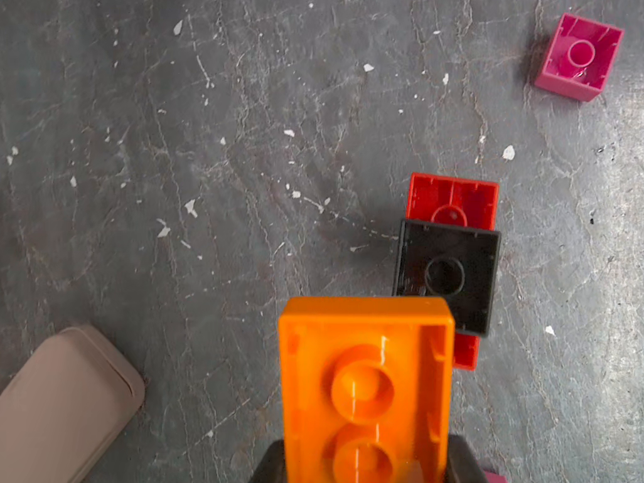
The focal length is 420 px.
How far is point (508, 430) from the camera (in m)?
0.243
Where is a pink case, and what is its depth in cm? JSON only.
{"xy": [72, 396], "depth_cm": 25.6}
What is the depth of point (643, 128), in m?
0.231
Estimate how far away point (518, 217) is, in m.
0.242
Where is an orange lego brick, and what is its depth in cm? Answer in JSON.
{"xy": [365, 351], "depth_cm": 7.7}
